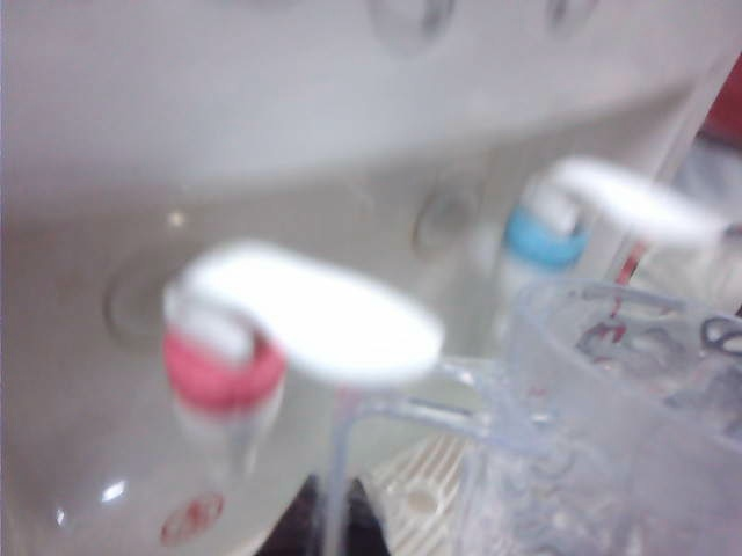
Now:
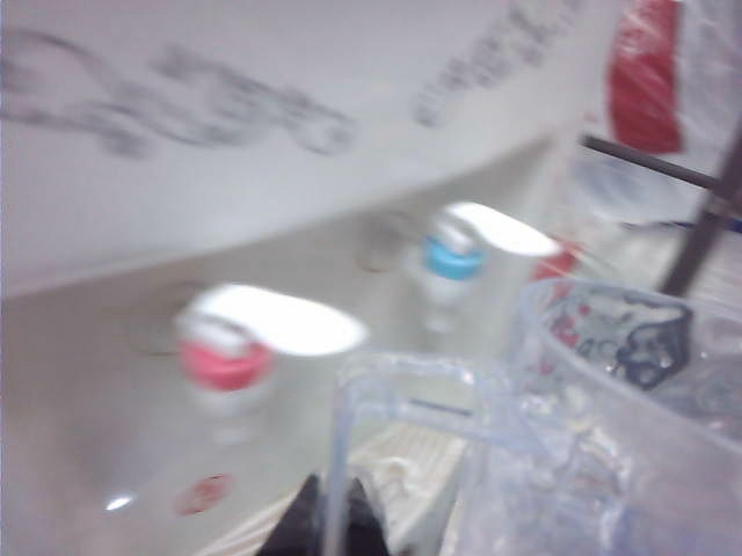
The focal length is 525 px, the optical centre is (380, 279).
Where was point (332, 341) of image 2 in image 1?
[399, 354]
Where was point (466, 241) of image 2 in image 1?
[571, 213]
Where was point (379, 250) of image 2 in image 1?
[437, 228]
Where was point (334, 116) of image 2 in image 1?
out of view
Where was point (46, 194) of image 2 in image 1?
out of view
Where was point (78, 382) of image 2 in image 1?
[25, 375]
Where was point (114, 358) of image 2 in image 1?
[77, 345]
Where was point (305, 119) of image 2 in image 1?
out of view
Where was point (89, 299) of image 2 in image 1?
[40, 260]
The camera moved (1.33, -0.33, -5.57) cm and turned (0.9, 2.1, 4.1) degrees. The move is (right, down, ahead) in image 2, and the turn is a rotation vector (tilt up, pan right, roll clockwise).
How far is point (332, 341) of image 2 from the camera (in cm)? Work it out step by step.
Match in image 1: (399, 354)
Lens distortion: small
Without the rotation = (399, 354) rotated by (-0.9, -2.1, -4.1) degrees = (385, 361)
Parallax in x = 385 − 332 = 53 px
Pixels from centre = 385 − 380 = 5 px
Depth = (focal length × move right − pixels from centre × move ahead) ÷ parallax = (525 × 1.33 − 5 × (-5.57)) ÷ 53 = (698.25 − (-27.85)) ÷ 53 = 726.1 ÷ 53 = 13.7 cm
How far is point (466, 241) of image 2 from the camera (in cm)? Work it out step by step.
Match in image 1: (571, 213)
Lens distortion: small
Without the rotation = (571, 213) rotated by (-0.9, -2.1, -4.1) degrees = (544, 210)
Parallax in x = 544 − 466 = 78 px
Pixels from centre = 544 − 380 = 164 px
Depth = (focal length × move right − pixels from centre × move ahead) ÷ parallax = (525 × 1.33 − 164 × (-5.57)) ÷ 78 = (698.25 − (-913.48)) ÷ 78 = 1611.73 ÷ 78 = 20.7 cm
